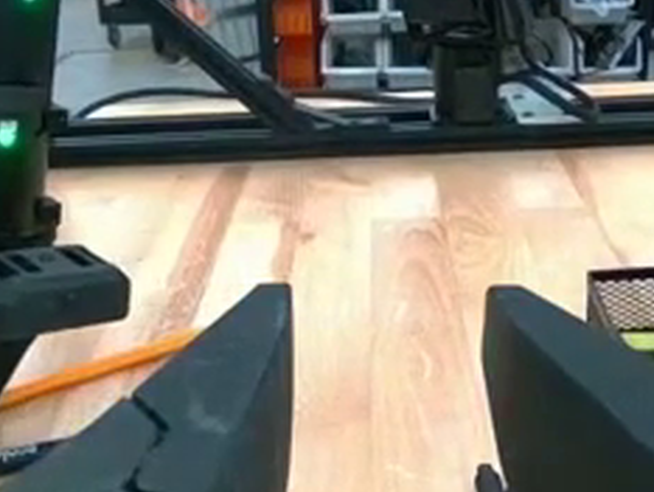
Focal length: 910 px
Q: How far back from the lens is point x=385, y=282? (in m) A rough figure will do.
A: ~0.51 m
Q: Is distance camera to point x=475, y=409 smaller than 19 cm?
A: no
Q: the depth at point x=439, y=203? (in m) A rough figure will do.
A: ~0.62 m
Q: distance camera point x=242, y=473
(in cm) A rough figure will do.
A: ~7 cm
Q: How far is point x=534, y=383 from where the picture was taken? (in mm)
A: ~87 mm
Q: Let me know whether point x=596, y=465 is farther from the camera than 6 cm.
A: yes
